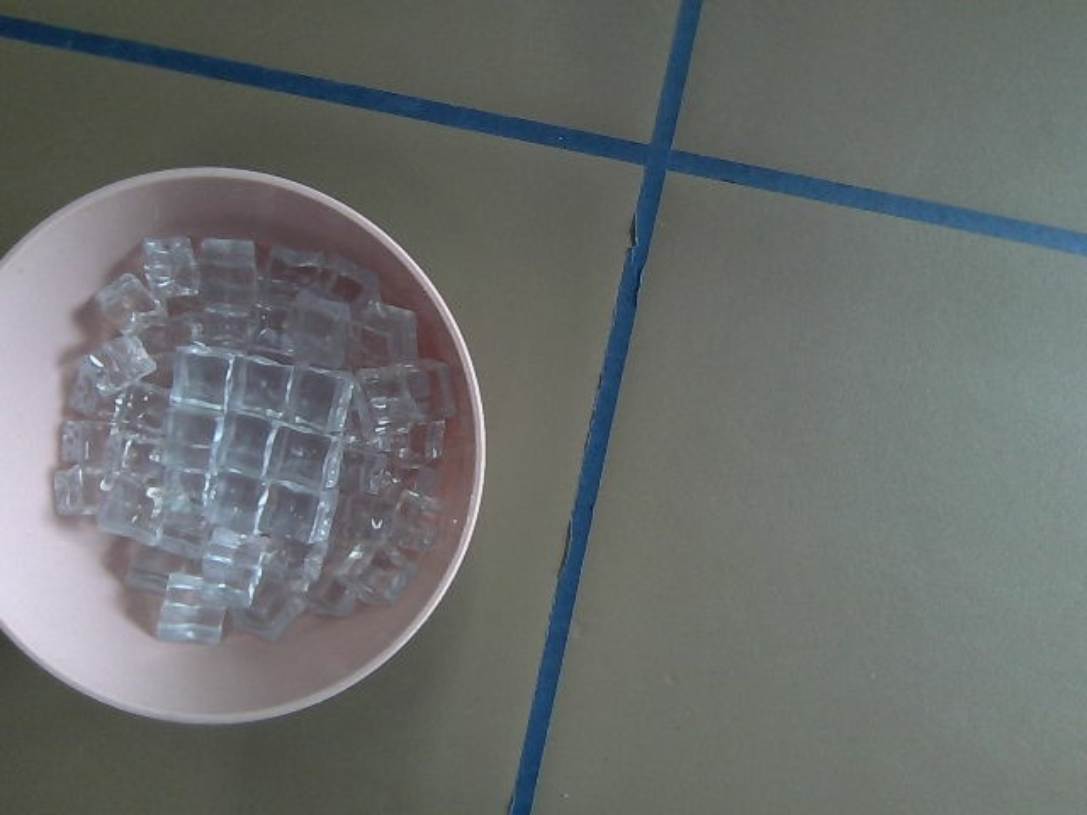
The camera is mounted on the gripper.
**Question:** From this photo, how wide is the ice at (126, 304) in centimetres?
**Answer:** 2.2 cm

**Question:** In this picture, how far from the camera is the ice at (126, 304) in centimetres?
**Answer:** 32.9 cm

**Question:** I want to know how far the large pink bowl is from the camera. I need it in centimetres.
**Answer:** 31.4 cm

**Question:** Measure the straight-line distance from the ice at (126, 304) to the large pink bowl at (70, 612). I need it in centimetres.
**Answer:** 12.7 cm

